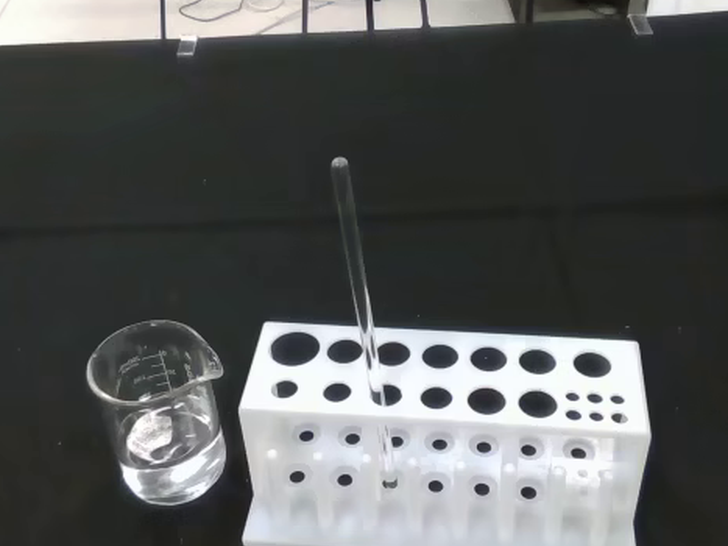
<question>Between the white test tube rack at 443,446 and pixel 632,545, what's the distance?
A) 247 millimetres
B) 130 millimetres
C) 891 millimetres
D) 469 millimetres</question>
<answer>B</answer>
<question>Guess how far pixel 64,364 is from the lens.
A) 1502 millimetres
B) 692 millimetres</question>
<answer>B</answer>
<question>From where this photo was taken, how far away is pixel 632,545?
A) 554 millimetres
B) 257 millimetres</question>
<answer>A</answer>
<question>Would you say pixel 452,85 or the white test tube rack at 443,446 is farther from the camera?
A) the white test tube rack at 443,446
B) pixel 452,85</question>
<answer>B</answer>
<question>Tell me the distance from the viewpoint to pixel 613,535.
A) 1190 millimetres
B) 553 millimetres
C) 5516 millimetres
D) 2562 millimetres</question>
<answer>B</answer>
